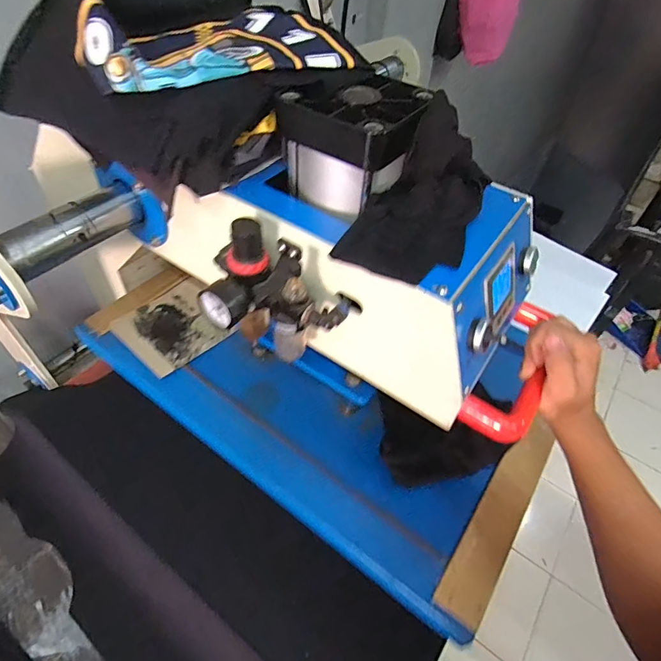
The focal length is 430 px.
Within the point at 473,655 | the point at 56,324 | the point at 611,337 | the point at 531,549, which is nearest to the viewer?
the point at 56,324

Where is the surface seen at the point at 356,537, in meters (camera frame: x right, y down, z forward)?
(0.027, 0.218, 0.455)

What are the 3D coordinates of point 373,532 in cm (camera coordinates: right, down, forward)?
(4.5, 21.4, 45.7)

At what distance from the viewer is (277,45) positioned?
14.79 inches

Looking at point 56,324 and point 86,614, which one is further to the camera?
point 56,324

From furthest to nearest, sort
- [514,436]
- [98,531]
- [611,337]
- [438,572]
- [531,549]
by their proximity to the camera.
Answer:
[611,337]
[531,549]
[98,531]
[438,572]
[514,436]

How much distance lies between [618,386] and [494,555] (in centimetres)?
193.4

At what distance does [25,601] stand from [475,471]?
58.7 centimetres

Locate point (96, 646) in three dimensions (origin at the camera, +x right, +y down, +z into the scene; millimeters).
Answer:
(-284, 384, 525)

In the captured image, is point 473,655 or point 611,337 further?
point 611,337

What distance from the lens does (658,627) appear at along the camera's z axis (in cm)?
37.9

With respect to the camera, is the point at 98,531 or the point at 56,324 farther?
the point at 56,324

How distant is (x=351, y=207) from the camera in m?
0.385

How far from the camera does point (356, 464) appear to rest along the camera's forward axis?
500 mm

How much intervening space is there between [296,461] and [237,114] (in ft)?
1.189

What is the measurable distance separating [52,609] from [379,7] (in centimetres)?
152.7

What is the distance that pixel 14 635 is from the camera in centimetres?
52.5

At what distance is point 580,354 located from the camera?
15.26 inches

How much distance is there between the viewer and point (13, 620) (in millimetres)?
535

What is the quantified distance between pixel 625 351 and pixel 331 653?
2237 millimetres

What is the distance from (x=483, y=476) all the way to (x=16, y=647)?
591 millimetres

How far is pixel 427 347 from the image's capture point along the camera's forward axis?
1.389ft

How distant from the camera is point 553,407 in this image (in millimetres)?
403
